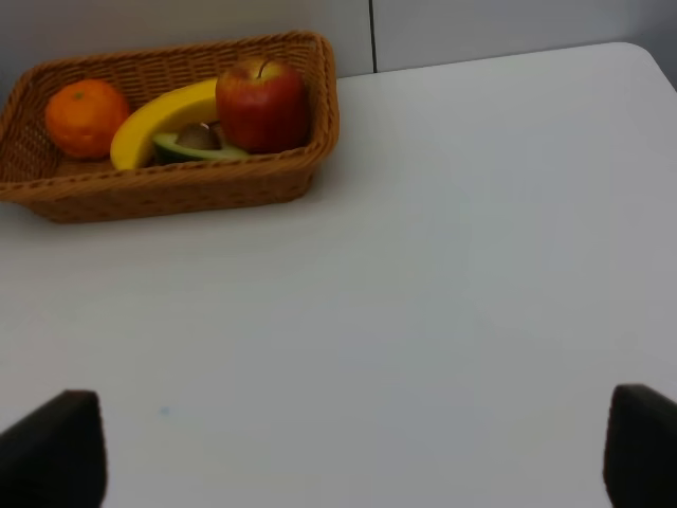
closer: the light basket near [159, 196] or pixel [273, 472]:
Pixel [273, 472].
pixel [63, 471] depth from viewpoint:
10.0 cm.
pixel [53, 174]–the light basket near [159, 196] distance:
13.9 cm.
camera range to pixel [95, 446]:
11.3 cm.
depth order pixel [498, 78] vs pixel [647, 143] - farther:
Pixel [498, 78].
